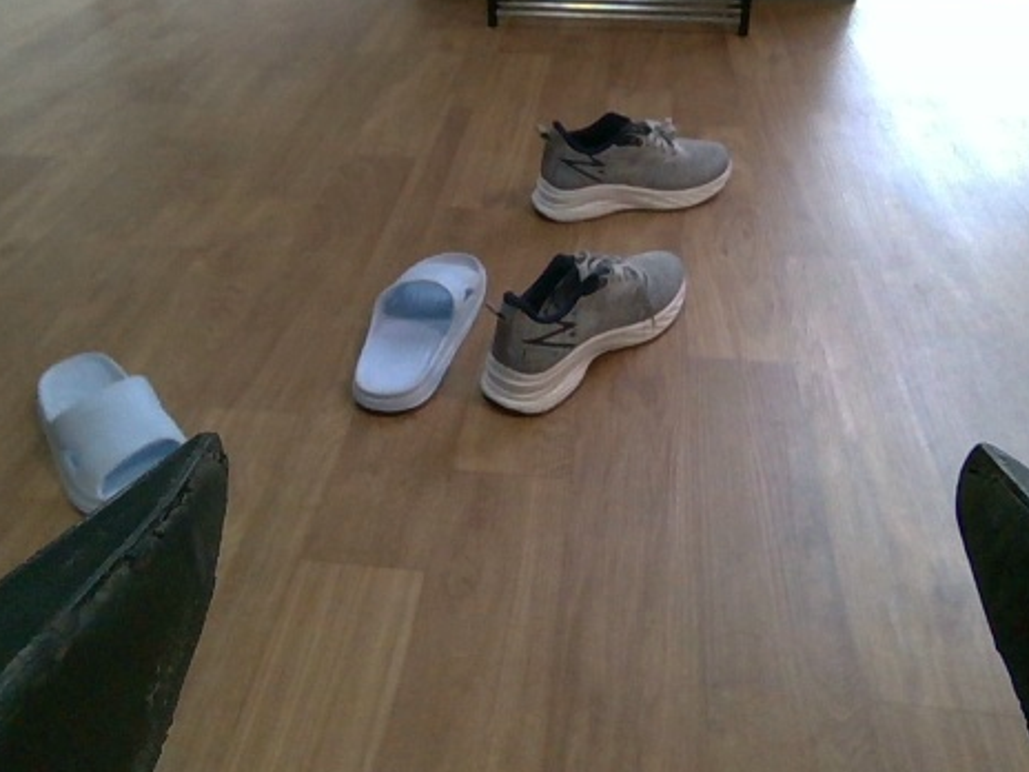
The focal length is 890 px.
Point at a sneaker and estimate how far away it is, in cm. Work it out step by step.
Pixel: (593, 302)
Edge pixels: (544, 272), (601, 354)
Span in pixels = √((601 − 544)² + (354 − 272)²) = 100 px
Physical span ≈ 9.8 cm
Distance = focal length × physical span / span in pixels = 890 × 9.8 / 100 = 87.2 cm
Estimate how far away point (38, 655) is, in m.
0.07
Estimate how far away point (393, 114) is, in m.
1.44
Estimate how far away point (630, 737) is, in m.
0.58
